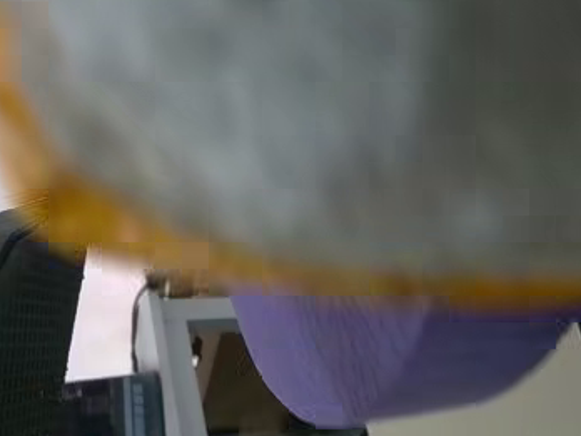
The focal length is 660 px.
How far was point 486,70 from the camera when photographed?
0.147 feet

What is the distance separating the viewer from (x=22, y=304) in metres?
0.073

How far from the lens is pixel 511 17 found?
1.67 inches

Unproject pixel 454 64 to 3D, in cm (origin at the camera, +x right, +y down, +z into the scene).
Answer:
(1.1, -1.0, 4.5)

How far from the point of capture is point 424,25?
4.3 centimetres

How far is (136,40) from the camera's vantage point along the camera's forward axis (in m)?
0.044

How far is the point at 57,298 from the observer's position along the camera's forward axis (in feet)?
0.274

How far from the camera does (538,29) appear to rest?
0.043 meters

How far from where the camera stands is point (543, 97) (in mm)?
46

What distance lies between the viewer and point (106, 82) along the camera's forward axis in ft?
0.152

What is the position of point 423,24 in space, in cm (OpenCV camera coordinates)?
(0.9, -1.3, 4.3)

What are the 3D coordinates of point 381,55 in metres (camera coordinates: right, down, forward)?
(0.006, -0.011, 0.044)
